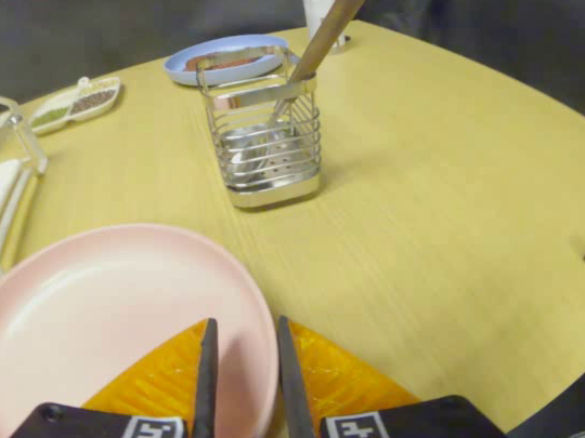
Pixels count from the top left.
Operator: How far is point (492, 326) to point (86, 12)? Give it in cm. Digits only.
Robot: 93.5
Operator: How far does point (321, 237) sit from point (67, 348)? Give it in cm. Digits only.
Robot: 19.8
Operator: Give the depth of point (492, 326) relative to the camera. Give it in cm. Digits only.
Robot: 18.9
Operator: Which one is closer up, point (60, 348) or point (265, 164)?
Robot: point (60, 348)
